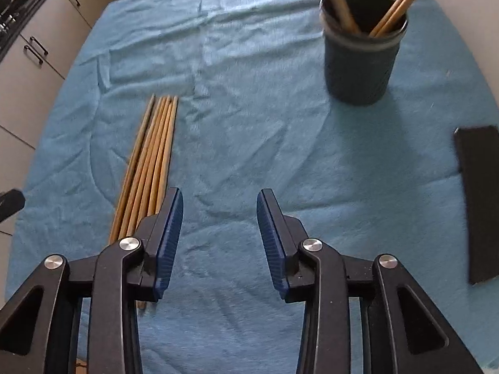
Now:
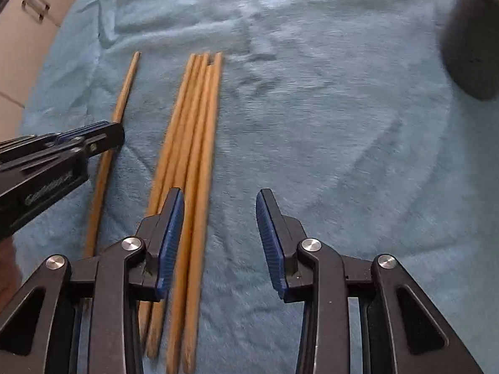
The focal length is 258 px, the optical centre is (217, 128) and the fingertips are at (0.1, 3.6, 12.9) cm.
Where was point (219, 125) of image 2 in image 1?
[173, 139]
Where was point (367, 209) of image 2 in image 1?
[260, 182]
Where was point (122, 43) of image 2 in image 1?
[115, 90]
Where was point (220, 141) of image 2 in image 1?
[173, 149]
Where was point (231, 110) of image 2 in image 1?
[181, 130]
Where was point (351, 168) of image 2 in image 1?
[249, 158]
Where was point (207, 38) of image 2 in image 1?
[169, 87]
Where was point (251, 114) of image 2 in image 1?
[192, 132]
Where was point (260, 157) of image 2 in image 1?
[196, 156]
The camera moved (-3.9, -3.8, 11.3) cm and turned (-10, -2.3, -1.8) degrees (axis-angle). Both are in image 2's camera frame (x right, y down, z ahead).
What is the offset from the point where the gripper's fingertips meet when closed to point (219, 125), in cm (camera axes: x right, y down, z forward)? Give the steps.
Match in image 1: (173, 139)
Lens distortion: small
Corrected for the turn = (173, 139) rotated by (10, 2.3, 1.8) degrees = (184, 93)
Shift in x = 184 - 219 = -35 px
Pixels from centre = 184 - 217 = -33 px
Depth = (focal length × move right - pixels from centre × move ahead) / shift = (258 × (-3.9) - (-33) × 11.3) / (-35) = (-1006.2 - (-372.9)) / (-35) = -633.3 / (-35) = 18.1 cm
Right of the camera = (x - centre x) × depth / focal length = (219 - 217) × 18.1 / 258 = 0.1 cm
Down from the camera = (y - centre y) × depth / focal length = (125 - 128) × 18.1 / 258 = -0.2 cm
Offset = (right, down, depth) - fingertips = (0.1, -0.2, 18.1) - (0.1, 3.6, 12.9) = (0.0, -3.8, 5.2) cm
Is that point where the fingertips would close? no
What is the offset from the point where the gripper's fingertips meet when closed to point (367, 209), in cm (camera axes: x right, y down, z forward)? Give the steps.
Match in image 1: (260, 182)
Lens distortion: too large to triangulate
Estimated depth ≈ 12.7 cm
Right of the camera ≈ 8.8 cm
Down from the camera ≈ 4.7 cm
Offset = (right, down, depth) - fingertips = (8.8, 4.7, 12.7) - (0.1, 3.6, 12.9) = (8.7, 1.1, -0.2) cm
Is that point where the fingertips would close? no
